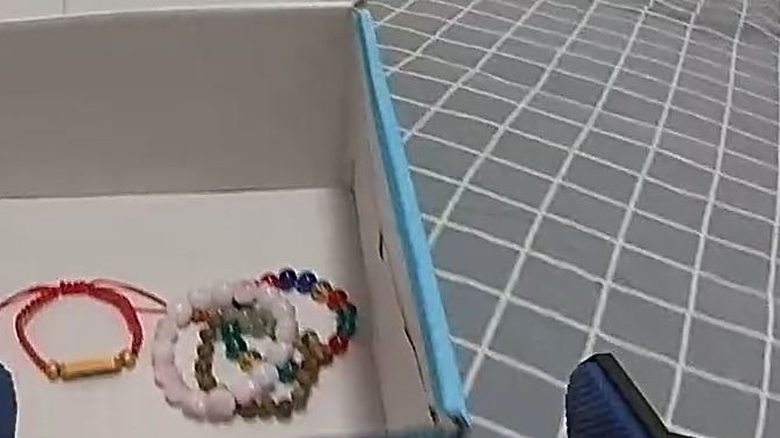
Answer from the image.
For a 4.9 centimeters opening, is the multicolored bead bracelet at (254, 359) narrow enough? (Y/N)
N

